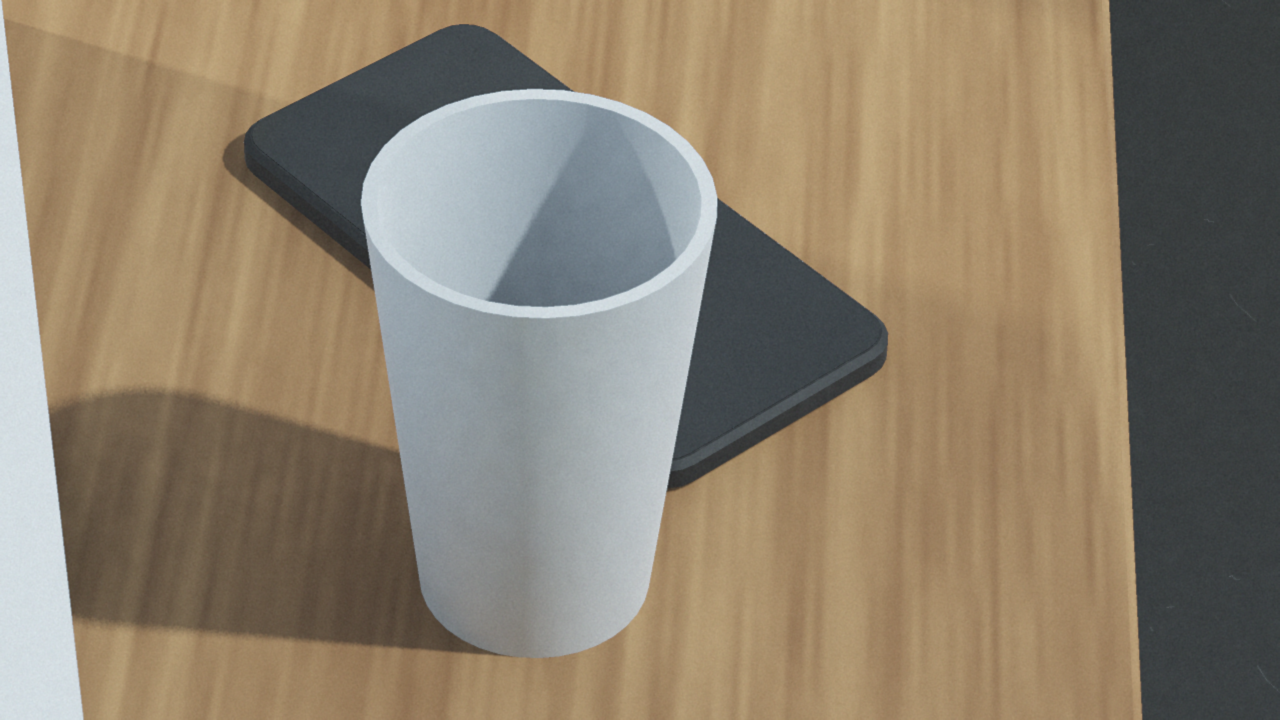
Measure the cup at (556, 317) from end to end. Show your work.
True size: about 11.6 cm
Edges: (521, 90), (607, 639)
Apparent size = sqrt((607 - 521)^2 + (639 - 90)^2) = 556 px
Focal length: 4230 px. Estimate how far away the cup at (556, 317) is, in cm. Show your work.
Distance = focal length * true size / apparent size = 4230 * 11.6 / 556 = 88.3 cm
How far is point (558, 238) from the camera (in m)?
0.860
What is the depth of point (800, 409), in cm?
92.0
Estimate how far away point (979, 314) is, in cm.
95.1
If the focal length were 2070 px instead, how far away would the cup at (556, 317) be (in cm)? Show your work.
Distance = focal length * true size / apparent size = 2070 * 11.6 / 556 = 43.2 cm
